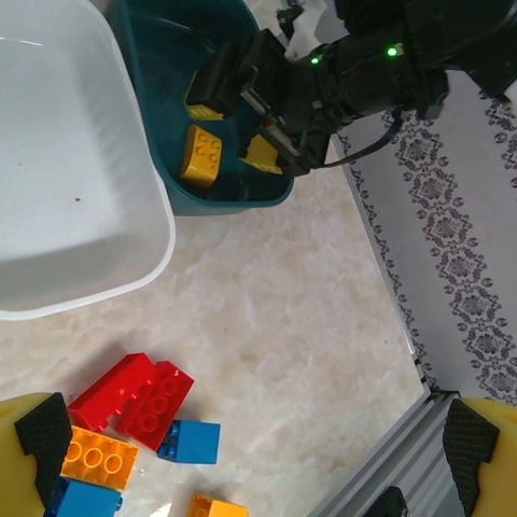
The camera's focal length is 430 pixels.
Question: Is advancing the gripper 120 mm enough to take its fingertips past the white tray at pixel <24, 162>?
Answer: No

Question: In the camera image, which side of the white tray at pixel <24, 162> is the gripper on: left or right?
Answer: Right

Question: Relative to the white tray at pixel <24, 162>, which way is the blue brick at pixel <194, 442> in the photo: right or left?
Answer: Right

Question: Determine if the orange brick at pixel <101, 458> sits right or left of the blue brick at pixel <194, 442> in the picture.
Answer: Left

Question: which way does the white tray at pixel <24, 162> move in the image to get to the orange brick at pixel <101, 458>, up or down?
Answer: Down

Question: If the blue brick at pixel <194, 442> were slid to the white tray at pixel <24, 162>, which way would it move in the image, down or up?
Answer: Up

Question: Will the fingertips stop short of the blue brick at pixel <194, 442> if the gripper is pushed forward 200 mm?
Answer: No

